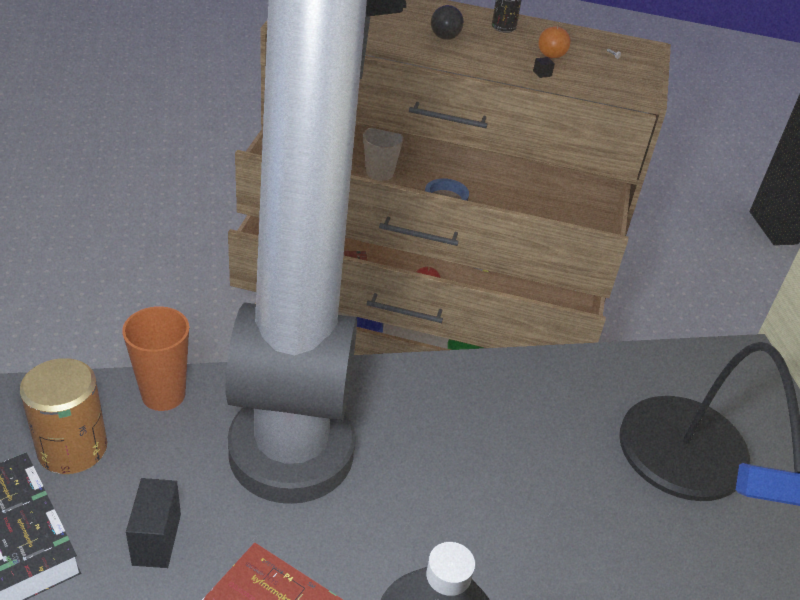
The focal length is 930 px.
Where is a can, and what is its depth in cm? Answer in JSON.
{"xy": [64, 415], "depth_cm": 93.2}
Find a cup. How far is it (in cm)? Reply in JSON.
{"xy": [159, 364], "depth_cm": 101.1}
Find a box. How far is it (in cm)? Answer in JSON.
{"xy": [153, 523], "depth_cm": 89.2}
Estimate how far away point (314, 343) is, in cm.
89.3
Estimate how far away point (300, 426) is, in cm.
95.3
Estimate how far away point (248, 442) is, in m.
1.007
